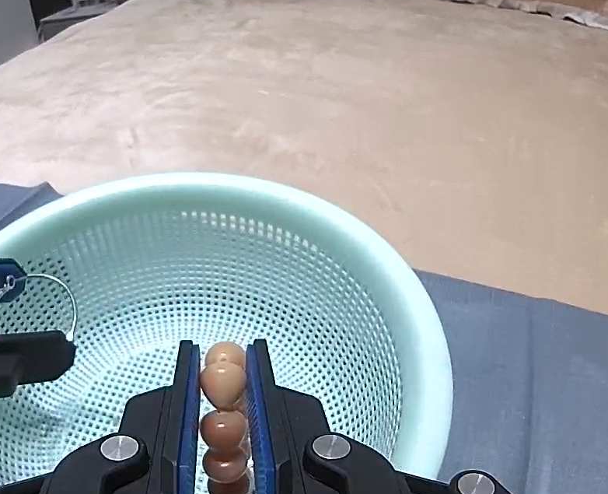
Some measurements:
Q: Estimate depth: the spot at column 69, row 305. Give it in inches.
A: Approx. 8.7 in
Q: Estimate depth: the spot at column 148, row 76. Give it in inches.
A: Approx. 23.4 in
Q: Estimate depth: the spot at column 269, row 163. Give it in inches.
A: Approx. 15.5 in
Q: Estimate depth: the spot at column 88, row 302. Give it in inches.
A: Approx. 9.0 in
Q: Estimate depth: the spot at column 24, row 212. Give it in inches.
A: Approx. 13.3 in
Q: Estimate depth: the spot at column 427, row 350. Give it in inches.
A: Approx. 6.2 in
